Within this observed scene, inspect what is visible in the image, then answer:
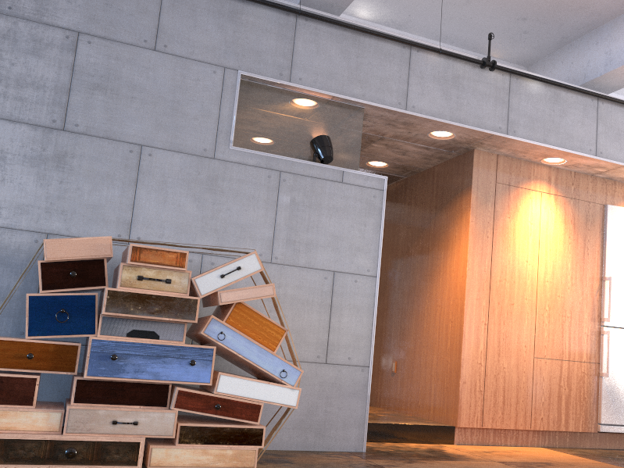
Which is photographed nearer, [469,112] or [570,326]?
[469,112]

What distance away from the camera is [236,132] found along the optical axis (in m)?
5.26

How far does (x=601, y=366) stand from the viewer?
21.6ft

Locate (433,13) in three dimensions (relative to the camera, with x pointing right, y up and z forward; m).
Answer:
(1.15, 2.09, 6.55)

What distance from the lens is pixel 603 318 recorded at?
666cm

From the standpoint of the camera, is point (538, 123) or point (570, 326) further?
point (570, 326)

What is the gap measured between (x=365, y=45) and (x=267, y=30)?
0.82 m

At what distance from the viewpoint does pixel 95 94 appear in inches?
191

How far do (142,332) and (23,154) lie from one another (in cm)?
151

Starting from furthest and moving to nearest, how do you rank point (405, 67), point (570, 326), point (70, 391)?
point (570, 326)
point (405, 67)
point (70, 391)

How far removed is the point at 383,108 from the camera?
5628 millimetres

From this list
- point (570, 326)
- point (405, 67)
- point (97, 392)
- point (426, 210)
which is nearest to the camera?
point (97, 392)

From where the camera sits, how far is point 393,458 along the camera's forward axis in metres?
4.96

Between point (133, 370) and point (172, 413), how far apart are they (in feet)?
1.10

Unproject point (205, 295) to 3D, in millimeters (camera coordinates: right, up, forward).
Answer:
(-628, -365, 4140)

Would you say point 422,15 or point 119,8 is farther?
point 422,15

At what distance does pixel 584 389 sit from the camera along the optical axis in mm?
6520

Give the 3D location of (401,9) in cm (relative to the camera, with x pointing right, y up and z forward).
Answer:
(84, 212, 655)

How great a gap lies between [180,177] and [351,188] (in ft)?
4.31

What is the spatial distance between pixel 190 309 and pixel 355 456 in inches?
68.5

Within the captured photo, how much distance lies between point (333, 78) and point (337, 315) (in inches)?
73.0

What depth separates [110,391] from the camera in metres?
3.98

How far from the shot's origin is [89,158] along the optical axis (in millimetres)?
4784
